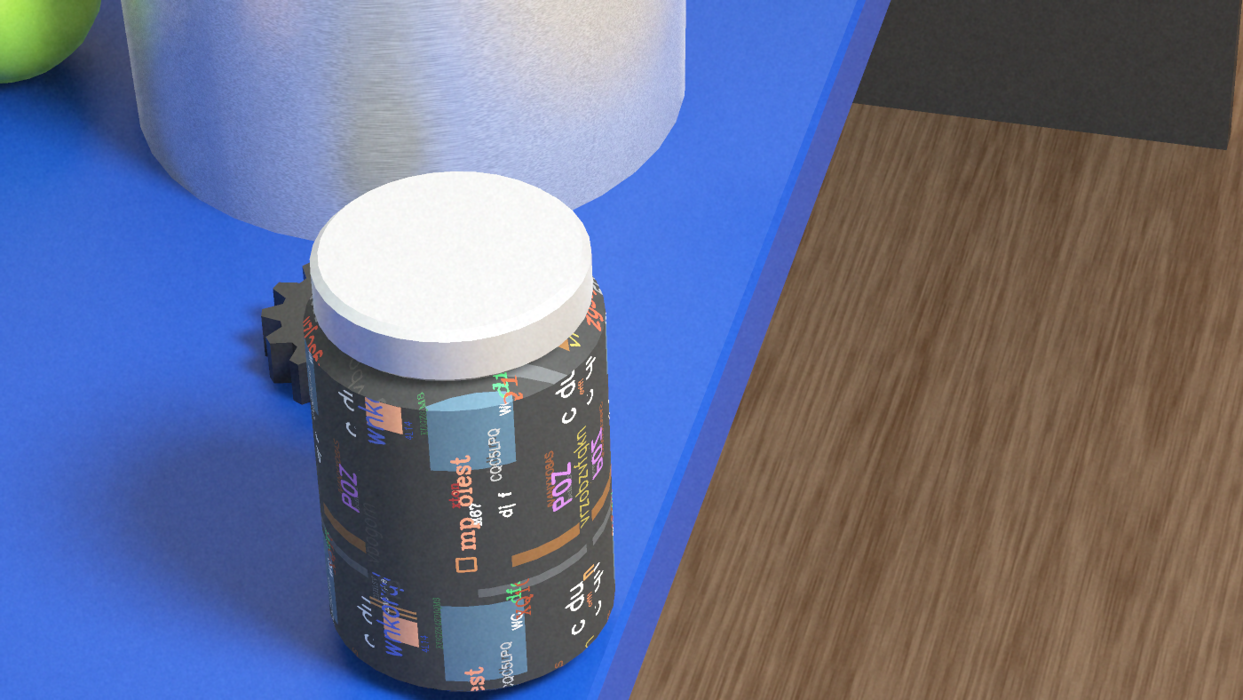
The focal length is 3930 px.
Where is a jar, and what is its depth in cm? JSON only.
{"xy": [461, 430], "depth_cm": 91.5}
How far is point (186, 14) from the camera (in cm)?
109.5
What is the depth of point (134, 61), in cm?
114.6
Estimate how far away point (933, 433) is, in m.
2.443
